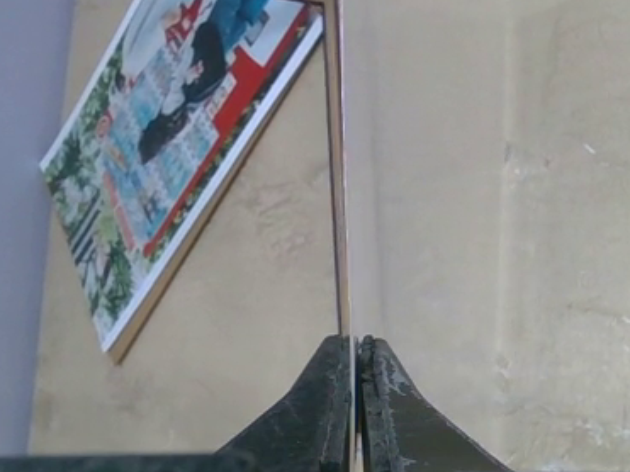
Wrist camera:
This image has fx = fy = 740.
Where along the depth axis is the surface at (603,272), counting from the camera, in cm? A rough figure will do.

38

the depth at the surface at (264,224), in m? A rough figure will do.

0.60

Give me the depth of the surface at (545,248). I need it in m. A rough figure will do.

0.41

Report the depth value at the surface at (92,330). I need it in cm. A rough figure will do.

78

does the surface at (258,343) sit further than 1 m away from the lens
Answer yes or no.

No.

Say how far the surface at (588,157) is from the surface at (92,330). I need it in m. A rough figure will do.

0.56

